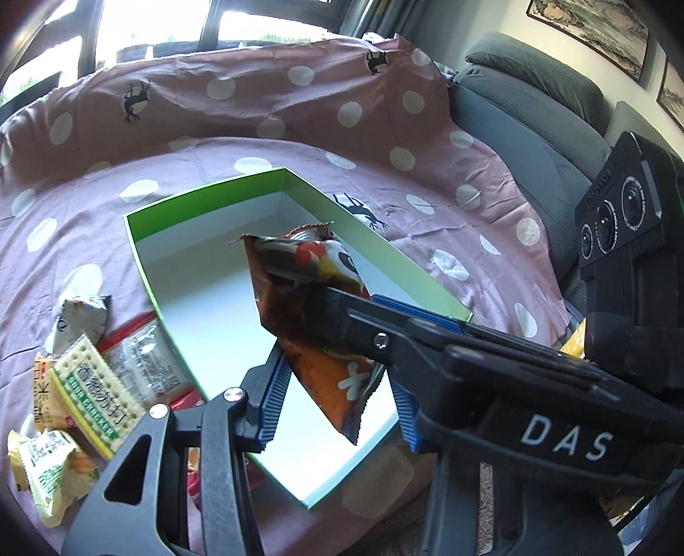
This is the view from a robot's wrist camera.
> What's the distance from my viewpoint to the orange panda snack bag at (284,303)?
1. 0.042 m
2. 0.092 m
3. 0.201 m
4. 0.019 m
2. 0.092 m
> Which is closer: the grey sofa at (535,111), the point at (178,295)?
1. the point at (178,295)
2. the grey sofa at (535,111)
1. the point at (178,295)
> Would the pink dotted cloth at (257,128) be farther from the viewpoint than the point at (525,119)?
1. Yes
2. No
2. No
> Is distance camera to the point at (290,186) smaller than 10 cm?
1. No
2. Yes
1. No
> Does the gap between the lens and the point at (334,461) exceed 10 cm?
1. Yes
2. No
1. Yes
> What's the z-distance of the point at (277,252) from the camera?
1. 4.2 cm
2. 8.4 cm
2. 8.4 cm
